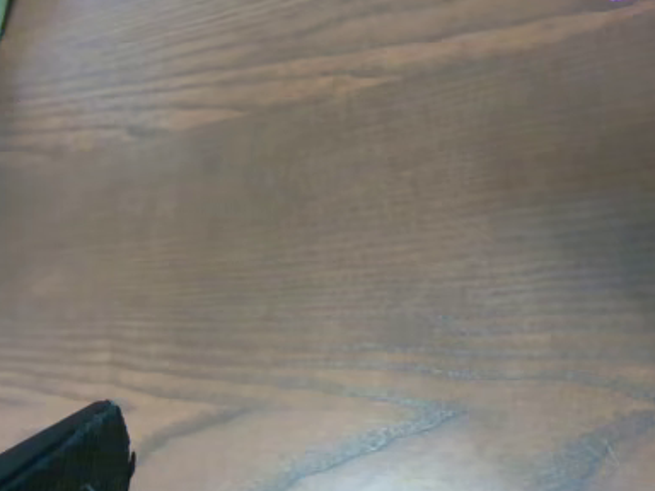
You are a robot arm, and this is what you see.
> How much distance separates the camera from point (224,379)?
around 30.5 centimetres
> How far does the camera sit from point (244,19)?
around 38.4 centimetres
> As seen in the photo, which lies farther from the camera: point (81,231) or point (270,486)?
point (81,231)
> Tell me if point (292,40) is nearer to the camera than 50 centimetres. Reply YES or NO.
YES
